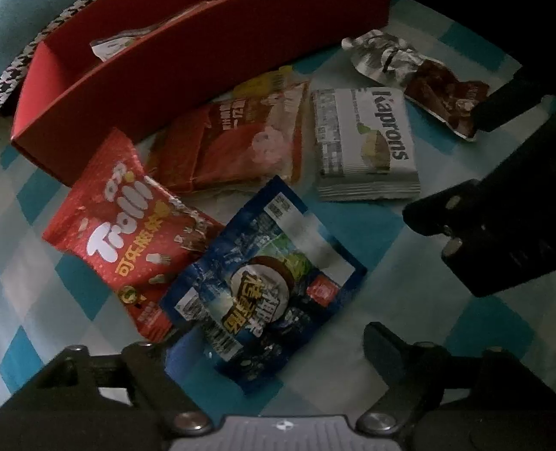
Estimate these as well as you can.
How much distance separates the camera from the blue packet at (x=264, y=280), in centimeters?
14.8

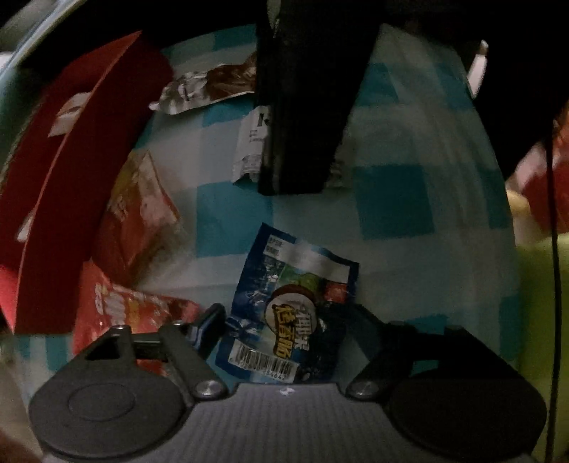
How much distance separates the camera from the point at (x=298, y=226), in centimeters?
16.8

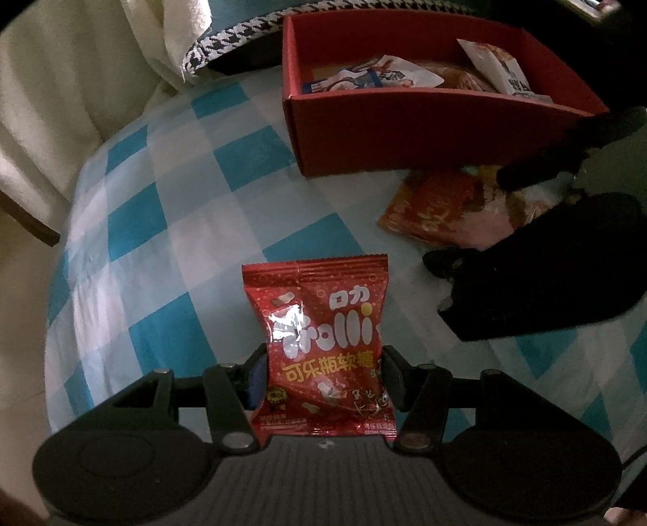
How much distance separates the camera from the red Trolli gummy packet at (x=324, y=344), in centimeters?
14.3

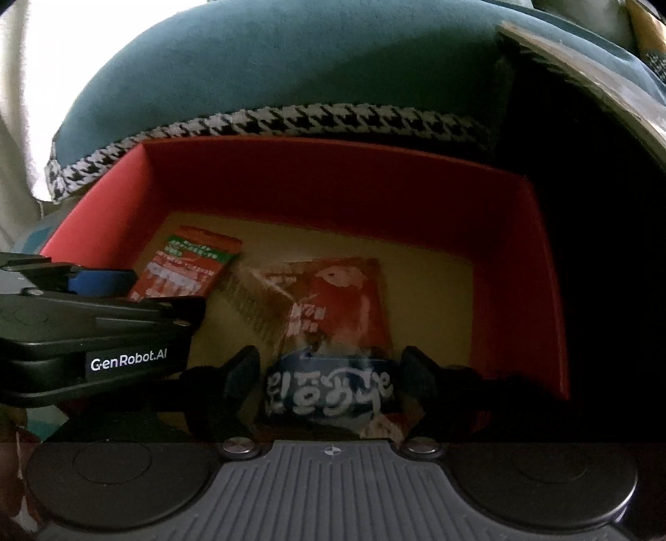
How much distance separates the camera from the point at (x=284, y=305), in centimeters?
16.0

